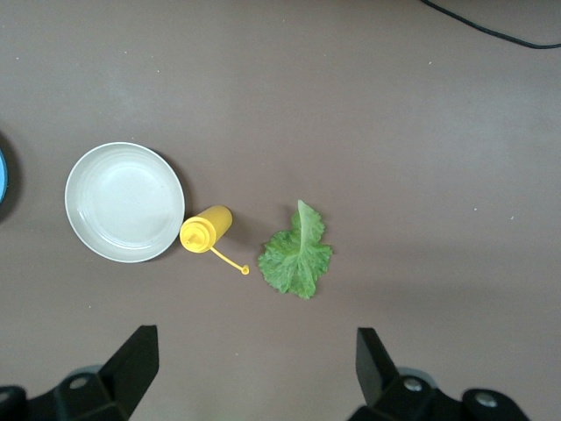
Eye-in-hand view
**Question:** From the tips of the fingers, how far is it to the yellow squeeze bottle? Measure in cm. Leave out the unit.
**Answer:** 27.9

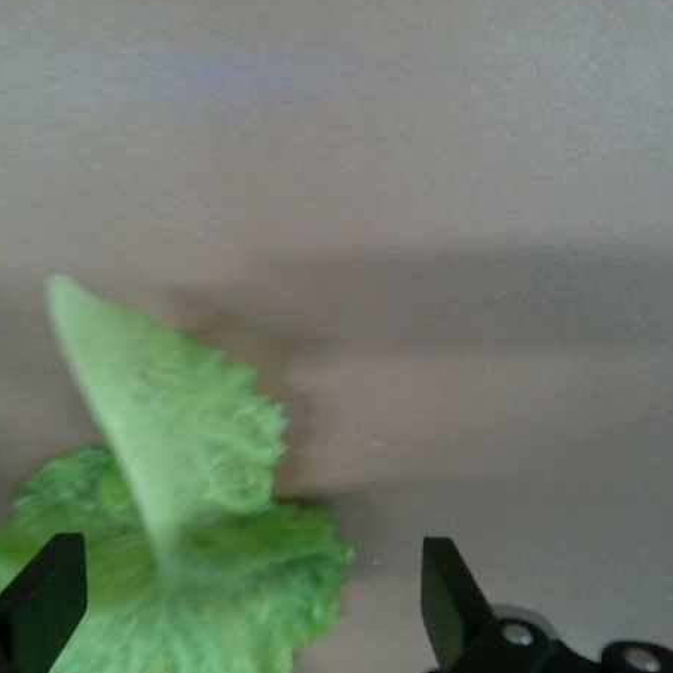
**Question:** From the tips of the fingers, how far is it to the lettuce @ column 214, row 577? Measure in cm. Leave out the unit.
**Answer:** 1.5

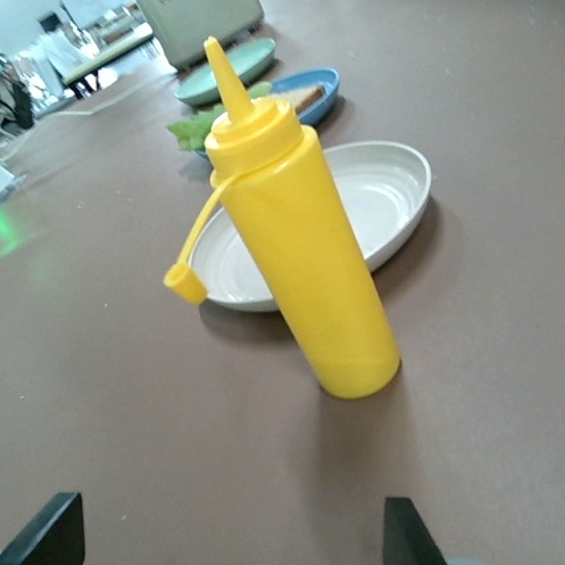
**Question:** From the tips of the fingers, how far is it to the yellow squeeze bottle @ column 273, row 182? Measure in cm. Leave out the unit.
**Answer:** 11.7

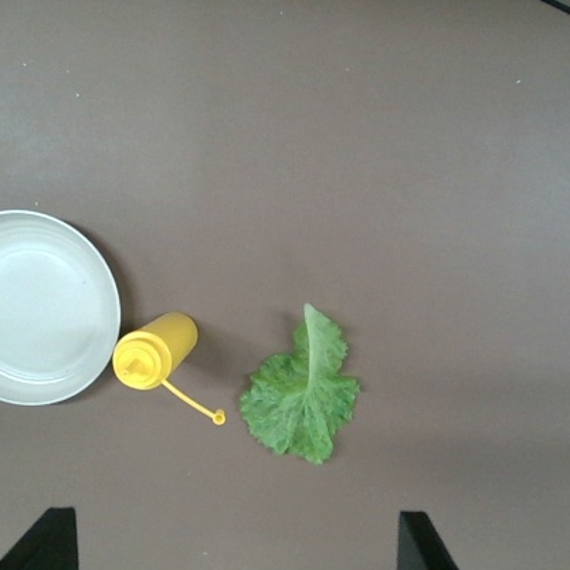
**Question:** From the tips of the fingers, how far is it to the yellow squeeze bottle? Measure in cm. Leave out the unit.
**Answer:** 27.8

